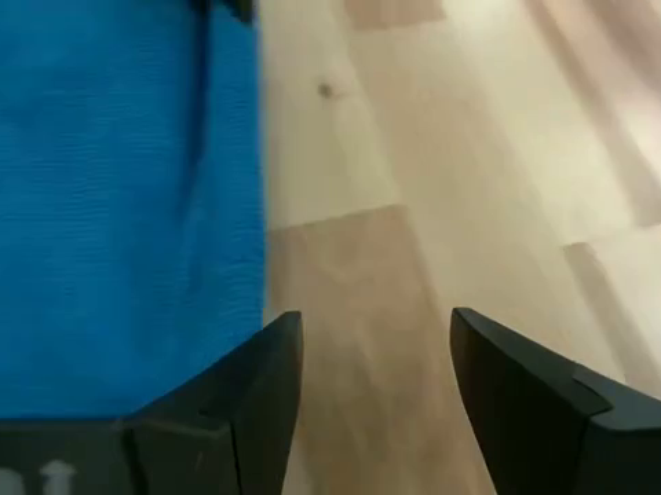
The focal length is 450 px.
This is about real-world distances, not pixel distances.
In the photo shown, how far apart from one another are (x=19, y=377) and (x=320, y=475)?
79 millimetres

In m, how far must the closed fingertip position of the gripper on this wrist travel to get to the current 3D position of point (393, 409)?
0.024

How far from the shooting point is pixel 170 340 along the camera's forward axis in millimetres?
117

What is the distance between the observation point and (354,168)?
146mm

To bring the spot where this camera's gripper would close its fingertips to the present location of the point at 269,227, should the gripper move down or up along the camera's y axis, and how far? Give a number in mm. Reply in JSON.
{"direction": "up", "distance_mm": 26}

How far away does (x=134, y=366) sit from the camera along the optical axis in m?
0.114

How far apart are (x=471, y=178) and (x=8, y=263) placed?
139 mm

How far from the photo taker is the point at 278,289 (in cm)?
12.8

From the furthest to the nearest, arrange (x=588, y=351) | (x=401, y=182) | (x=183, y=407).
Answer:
(x=401, y=182)
(x=588, y=351)
(x=183, y=407)

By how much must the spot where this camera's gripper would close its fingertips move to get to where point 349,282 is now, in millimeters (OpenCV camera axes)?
(-5, -10, 20)

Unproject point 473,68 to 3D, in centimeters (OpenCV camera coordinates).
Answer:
(5.3, -6.7, 16.6)

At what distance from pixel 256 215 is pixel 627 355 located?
113 millimetres

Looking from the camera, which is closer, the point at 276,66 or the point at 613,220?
the point at 613,220

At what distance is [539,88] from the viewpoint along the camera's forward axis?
0.536ft

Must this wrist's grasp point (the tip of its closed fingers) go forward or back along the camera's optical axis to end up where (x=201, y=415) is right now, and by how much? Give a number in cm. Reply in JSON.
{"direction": "back", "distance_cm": 5.1}

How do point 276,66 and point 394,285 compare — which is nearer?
point 394,285

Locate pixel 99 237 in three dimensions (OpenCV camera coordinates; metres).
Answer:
(-0.065, -0.003, 0.126)

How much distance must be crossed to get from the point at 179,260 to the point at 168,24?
85 millimetres

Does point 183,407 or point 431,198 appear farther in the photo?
point 431,198

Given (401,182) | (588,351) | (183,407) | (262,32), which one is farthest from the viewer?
(262,32)

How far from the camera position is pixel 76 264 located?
122 mm

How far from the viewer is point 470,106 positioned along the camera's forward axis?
0.520 ft

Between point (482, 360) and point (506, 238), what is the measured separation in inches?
2.46

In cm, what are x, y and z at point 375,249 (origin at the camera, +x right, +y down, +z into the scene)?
(1.3, 0.1, 13.4)

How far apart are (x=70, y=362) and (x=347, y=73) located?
0.128 m

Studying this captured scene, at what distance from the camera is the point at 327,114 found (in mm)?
154

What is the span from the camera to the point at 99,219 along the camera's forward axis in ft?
0.419
